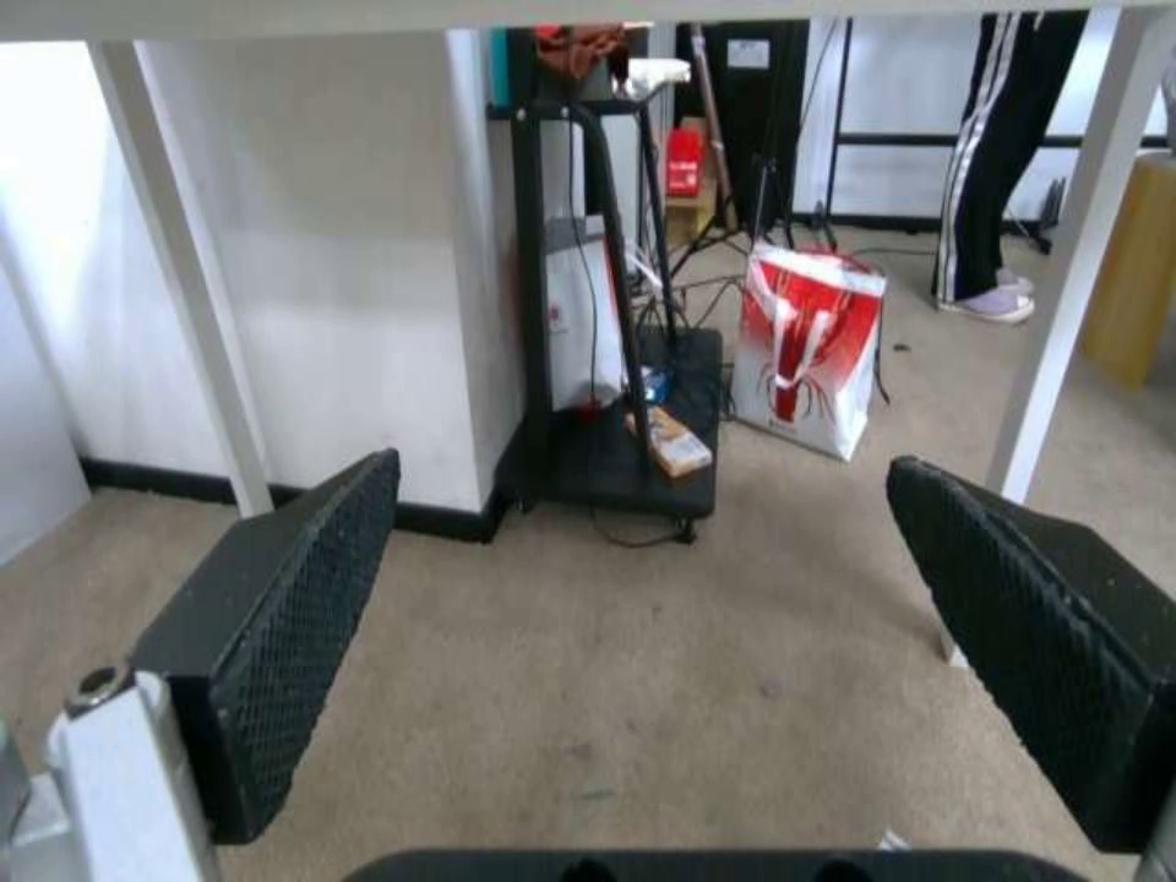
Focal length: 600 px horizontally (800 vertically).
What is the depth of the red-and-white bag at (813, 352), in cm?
124.8
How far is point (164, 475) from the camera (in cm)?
125.9
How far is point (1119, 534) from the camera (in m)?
1.092
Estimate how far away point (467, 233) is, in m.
0.965
